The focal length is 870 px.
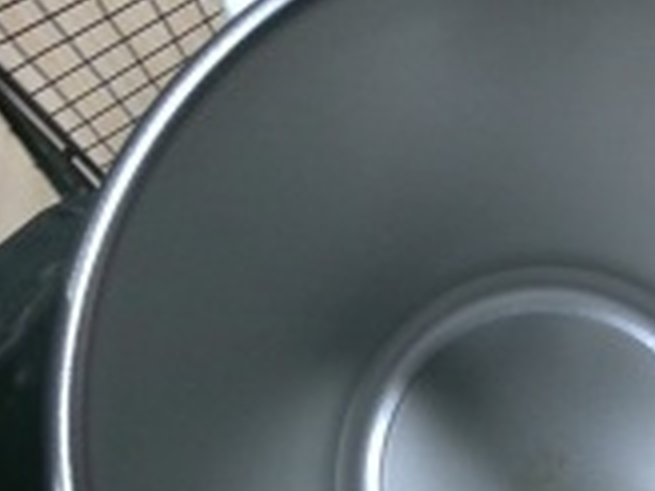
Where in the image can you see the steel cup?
(617, 297)

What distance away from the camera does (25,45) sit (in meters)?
0.373

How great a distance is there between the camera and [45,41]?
372 mm

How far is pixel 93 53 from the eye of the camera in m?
0.365

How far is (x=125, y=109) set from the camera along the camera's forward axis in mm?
349

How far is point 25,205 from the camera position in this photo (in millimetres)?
347
